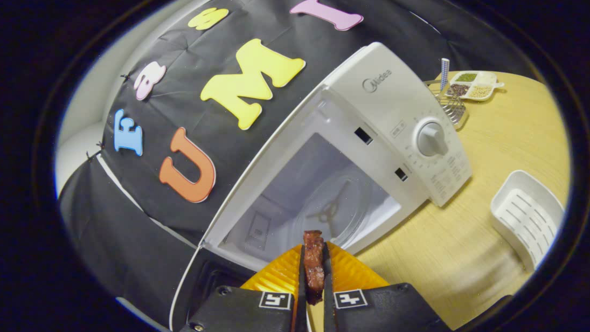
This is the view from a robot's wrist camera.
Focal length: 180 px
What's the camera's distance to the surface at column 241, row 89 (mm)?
569mm
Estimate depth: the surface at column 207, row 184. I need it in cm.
65.1cm
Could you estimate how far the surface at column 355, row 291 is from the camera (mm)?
55mm
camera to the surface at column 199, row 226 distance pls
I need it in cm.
69.6cm
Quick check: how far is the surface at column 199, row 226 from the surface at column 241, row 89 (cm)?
70.7cm
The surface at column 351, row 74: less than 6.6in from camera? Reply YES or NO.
YES
